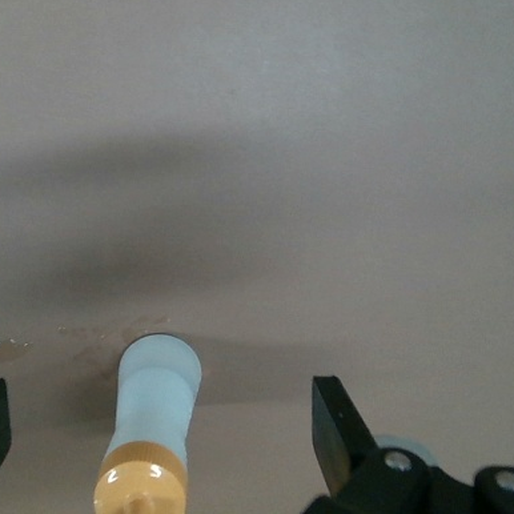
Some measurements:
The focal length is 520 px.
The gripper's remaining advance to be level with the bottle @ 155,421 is 16.0 cm.
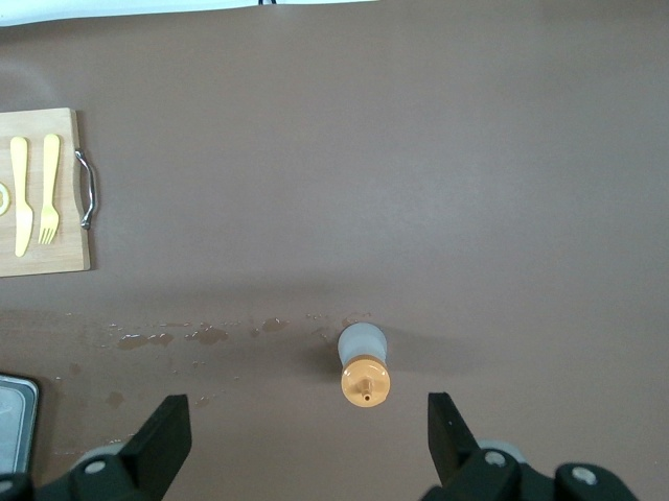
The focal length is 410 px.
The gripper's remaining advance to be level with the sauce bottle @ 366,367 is 26.2 cm.
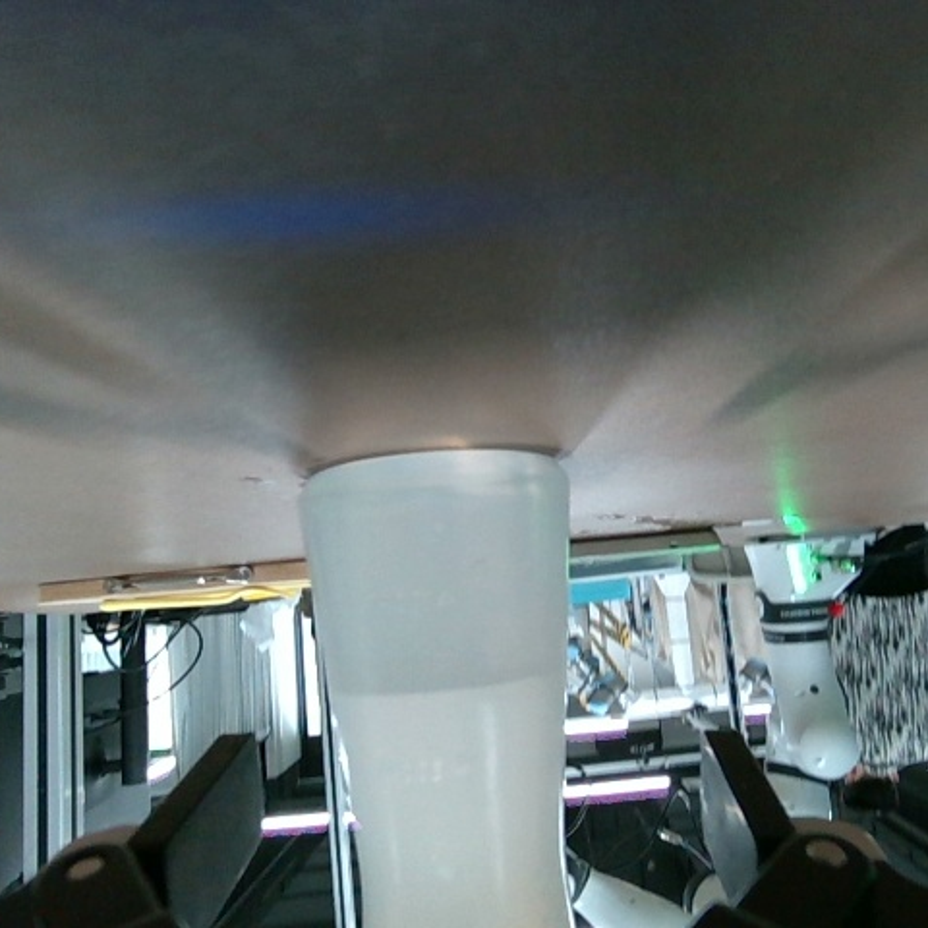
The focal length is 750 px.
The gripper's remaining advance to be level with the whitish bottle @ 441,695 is 0.6 cm.
